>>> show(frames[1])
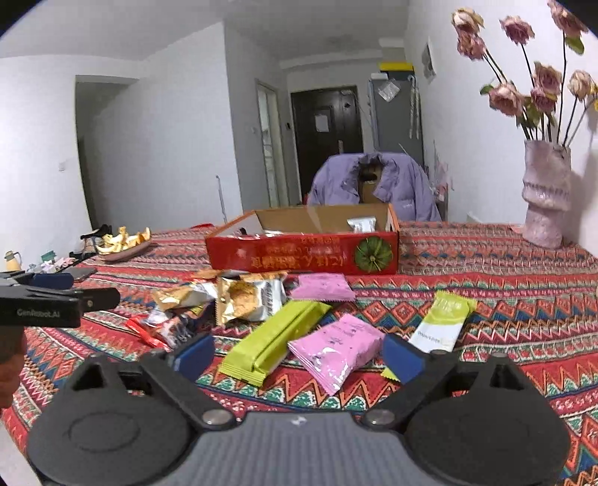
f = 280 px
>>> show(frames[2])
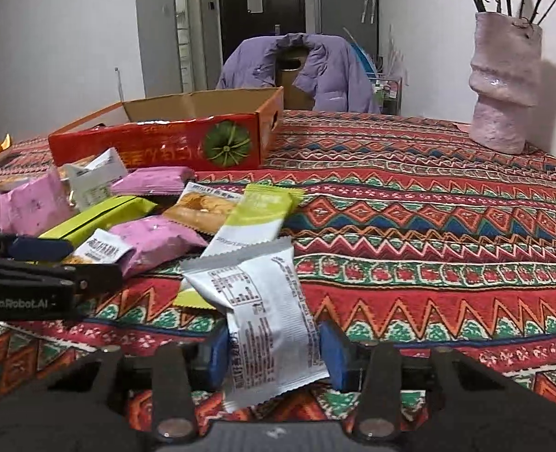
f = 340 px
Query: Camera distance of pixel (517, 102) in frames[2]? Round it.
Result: about 17 in
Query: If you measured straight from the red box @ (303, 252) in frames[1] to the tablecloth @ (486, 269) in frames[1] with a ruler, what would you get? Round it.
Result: about 12 in
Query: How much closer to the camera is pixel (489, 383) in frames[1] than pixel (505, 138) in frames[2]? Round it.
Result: 16 in
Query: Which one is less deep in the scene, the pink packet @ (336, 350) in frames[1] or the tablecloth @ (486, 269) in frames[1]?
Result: the pink packet
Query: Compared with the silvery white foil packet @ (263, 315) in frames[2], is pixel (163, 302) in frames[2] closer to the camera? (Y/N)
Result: N
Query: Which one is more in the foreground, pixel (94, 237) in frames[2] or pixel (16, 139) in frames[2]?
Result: pixel (94, 237) in frames[2]
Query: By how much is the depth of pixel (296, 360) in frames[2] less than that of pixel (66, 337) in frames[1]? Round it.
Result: 7 in
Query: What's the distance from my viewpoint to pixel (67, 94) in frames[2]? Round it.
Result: about 105 in
